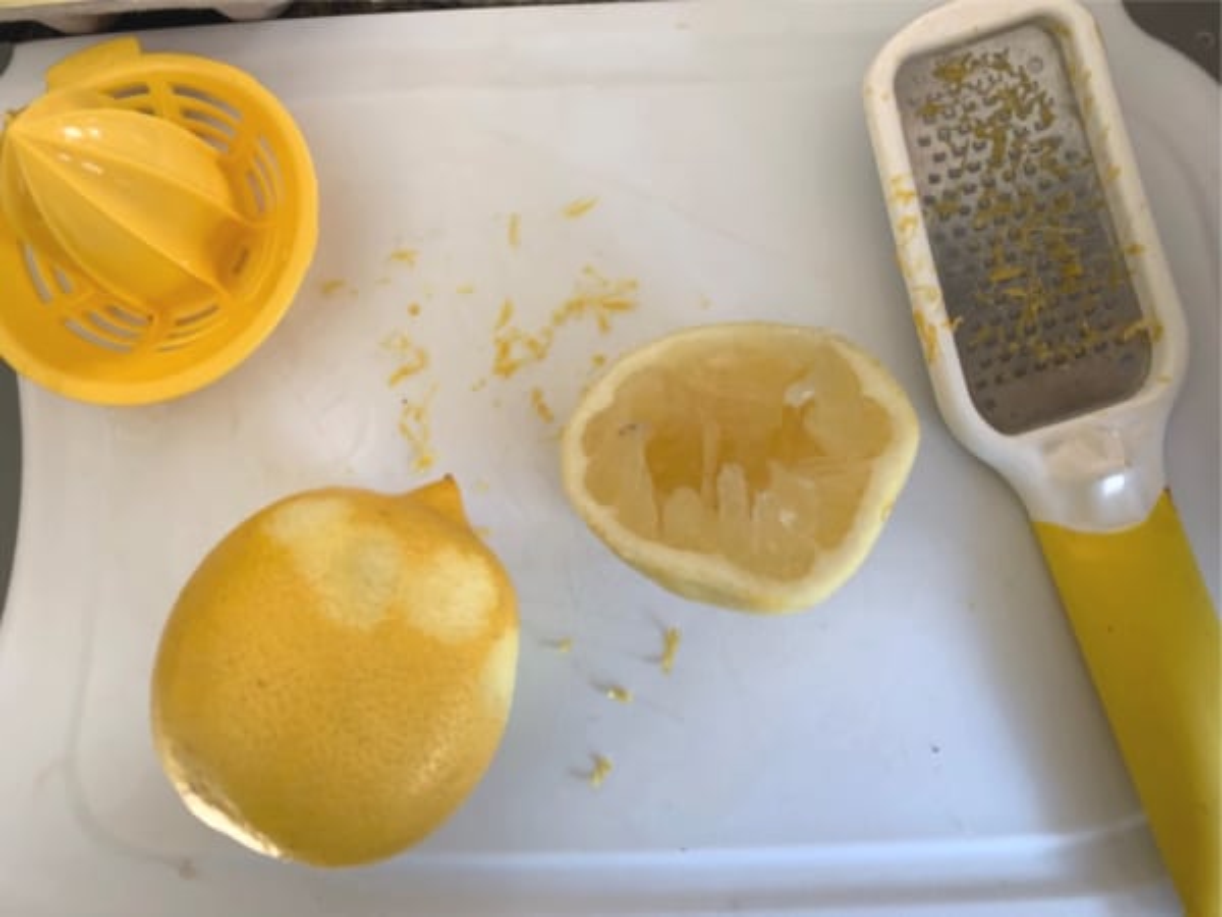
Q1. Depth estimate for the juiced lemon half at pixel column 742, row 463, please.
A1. 38.2 cm

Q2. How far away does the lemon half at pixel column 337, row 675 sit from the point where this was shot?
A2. 33.5 cm

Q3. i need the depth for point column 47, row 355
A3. 39.5 cm

